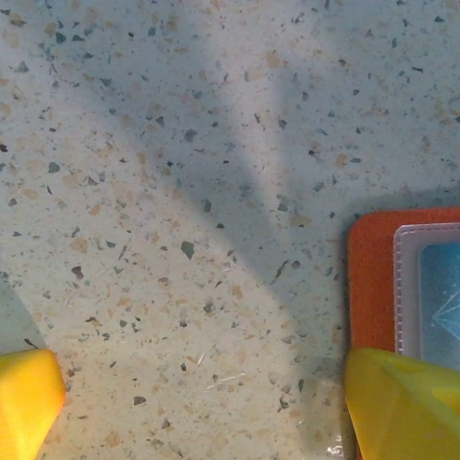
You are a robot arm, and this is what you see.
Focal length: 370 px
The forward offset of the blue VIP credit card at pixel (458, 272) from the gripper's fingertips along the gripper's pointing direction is 1.0 cm.
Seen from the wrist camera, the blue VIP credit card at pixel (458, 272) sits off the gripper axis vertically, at 2.2 cm up.
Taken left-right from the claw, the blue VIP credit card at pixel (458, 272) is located 6.4 cm to the right.
